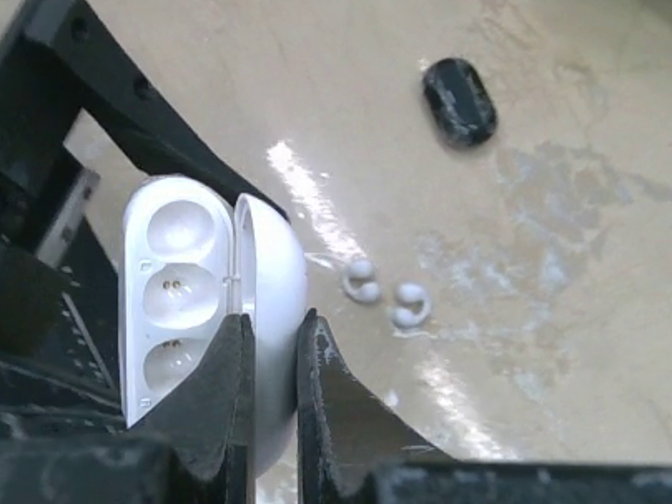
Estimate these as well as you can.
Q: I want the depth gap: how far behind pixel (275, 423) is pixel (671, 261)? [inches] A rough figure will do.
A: about 11 inches
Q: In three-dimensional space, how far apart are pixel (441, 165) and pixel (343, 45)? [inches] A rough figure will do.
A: about 5 inches
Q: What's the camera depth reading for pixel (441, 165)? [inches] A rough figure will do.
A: about 18 inches
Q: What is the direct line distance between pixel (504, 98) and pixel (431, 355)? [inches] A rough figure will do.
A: about 7 inches
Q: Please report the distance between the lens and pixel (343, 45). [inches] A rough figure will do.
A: about 19 inches
